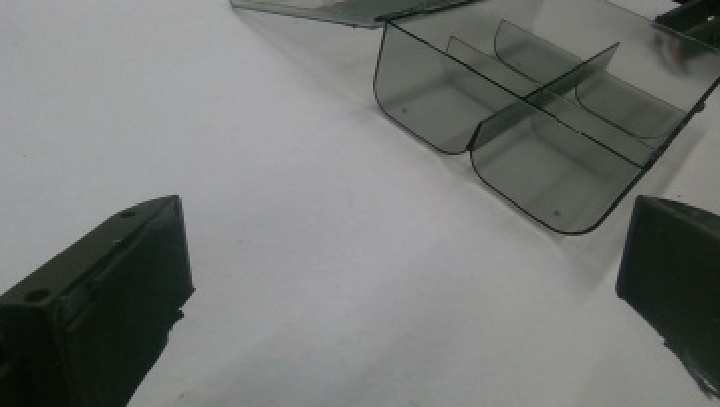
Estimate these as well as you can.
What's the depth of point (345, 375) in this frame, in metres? ~0.126 metres
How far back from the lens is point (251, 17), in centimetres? ~27.4 centimetres
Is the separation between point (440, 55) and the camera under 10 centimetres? no
